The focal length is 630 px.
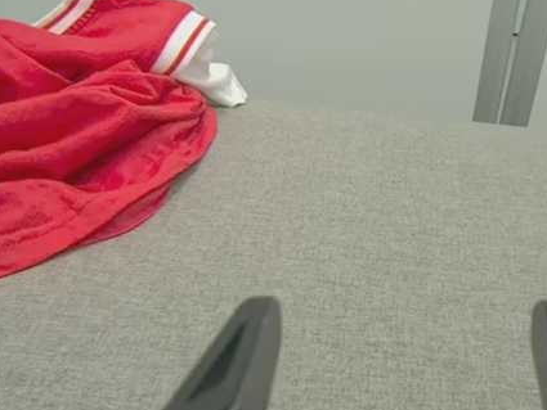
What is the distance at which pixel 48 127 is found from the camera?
1.116 ft

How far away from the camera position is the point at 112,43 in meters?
0.43

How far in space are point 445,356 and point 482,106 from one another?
2.061 ft

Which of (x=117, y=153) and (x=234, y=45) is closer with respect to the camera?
(x=117, y=153)

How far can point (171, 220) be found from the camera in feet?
1.10

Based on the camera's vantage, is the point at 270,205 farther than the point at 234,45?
No

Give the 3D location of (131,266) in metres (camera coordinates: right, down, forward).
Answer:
(-0.063, 0.029, 0.301)

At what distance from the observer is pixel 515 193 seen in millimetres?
357

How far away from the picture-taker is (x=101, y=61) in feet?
1.36

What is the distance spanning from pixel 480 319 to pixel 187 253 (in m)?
0.14

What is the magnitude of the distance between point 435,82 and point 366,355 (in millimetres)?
622

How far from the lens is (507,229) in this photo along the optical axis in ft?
1.05

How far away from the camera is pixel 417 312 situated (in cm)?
26.4

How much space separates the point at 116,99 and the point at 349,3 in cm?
49.3

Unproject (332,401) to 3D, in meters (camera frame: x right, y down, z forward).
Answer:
(0.021, 0.073, 0.226)

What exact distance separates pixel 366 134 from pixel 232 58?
0.42 meters

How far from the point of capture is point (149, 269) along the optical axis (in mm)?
299

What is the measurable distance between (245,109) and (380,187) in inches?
6.53

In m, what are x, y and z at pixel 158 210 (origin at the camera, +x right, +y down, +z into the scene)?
(-0.058, 0.004, 0.344)

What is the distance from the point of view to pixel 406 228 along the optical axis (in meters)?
0.32

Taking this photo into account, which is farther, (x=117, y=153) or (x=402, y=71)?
(x=402, y=71)
